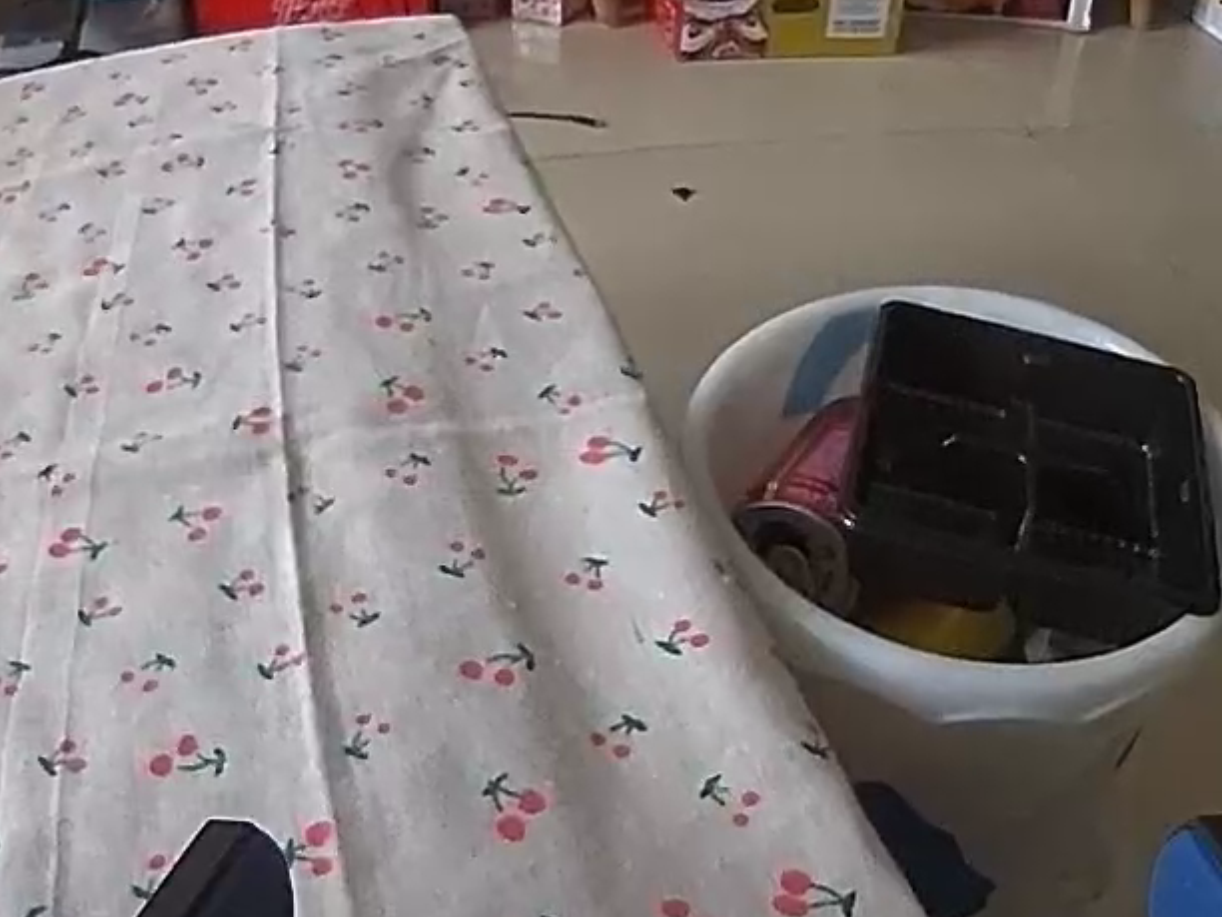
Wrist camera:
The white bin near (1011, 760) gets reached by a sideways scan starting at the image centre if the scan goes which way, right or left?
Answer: right
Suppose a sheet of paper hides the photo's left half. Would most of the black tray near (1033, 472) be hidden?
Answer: no
